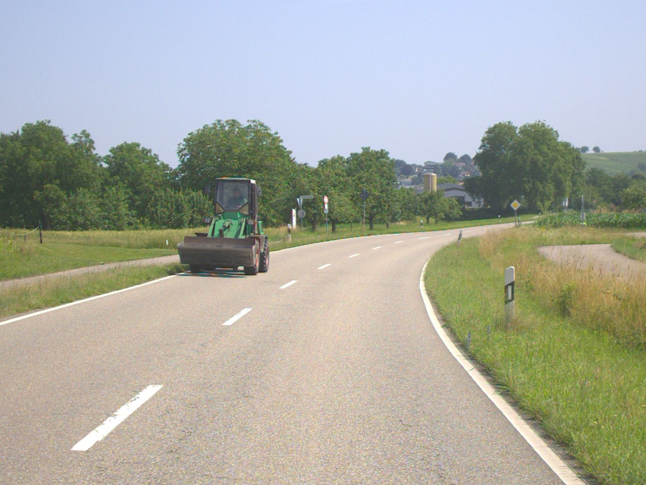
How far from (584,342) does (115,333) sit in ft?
20.4

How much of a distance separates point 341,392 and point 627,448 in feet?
16.1

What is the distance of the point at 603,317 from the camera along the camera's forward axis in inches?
818

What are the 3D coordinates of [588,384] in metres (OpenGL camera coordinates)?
(2.34, -1.24, -12.99)

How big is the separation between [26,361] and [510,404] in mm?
5559

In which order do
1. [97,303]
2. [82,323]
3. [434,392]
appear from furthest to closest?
[97,303]
[82,323]
[434,392]

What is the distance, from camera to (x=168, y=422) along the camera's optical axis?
38.0 feet

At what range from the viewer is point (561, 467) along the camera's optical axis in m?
9.68

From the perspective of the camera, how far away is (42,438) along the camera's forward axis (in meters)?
10.5

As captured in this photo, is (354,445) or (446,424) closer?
(354,445)

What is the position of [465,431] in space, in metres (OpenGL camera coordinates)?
(1.09, -1.44, -11.35)

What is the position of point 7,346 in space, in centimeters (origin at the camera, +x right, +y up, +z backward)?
(-372, -122, -1753)

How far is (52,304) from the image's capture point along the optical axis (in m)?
24.3

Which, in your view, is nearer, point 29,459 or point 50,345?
point 29,459

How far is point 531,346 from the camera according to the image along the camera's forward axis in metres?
16.6

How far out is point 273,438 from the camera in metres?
10.8

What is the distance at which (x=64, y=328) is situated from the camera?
2027 cm

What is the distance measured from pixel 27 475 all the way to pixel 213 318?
14.0 metres

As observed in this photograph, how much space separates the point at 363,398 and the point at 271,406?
1036 mm

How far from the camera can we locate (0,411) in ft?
39.2

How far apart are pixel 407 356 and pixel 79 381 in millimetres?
4837

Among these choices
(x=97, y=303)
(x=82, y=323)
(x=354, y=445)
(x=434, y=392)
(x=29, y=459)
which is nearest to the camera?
(x=29, y=459)

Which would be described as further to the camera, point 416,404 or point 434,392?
point 434,392
